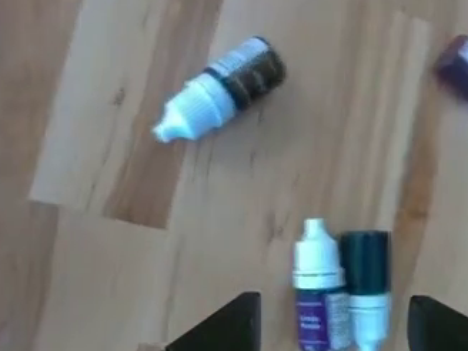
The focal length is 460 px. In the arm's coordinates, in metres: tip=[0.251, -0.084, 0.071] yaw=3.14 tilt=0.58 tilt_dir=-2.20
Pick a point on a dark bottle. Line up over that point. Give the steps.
Dark bottle: pixel (365, 286)
Spot straight below the gripper: (263, 308)
Offset right in the image ~ 0.035 m
Offset up in the image ~ 0.008 m
Image right, in the arm's axes = (cos(yaw), sin(yaw)) = (cos(3.14), sin(3.14)) = (-1.000, 0.002)
Image up, in the arm's axes = (-sin(yaw), cos(yaw)) = (-0.002, -1.000)
Move = offset right * image right + offset up * image up = 0.035 * (-1.000, 0.002) + 0.008 * (-0.002, -1.000) = (-0.035, -0.008) m
Goal = tip + move = (0.251, -0.084) + (-0.035, -0.008) = (0.216, -0.092) m
Length of the move = sqrt((-0.035)**2 + (-0.008)**2) = 0.036 m
Lined up before moving (within 0.02 m)? 0.036 >= 0.02, so no
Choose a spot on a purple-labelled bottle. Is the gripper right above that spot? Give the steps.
Purple-labelled bottle: pixel (317, 287)
Spot straight below the gripper: (263, 308)
Offset right in the image ~ 0.015 m
Offset up in the image ~ 0.008 m
Image right, in the arm's axes = (cos(yaw), sin(yaw)) = (cos(3.14), sin(3.14)) = (-1.000, 0.002)
Image up, in the arm's axes = (-sin(yaw), cos(yaw)) = (-0.002, -1.000)
Move = offset right * image right + offset up * image up = 0.015 * (-1.000, 0.002) + 0.008 * (-0.002, -1.000) = (-0.015, -0.008) m
Goal = tip + move = (0.251, -0.084) + (-0.015, -0.008) = (0.236, -0.092) m
Length of the move = sqrt((-0.015)**2 + (-0.008)**2) = 0.017 m
Lined up (within 0.02 m)? 0.017 < 0.02, so yes
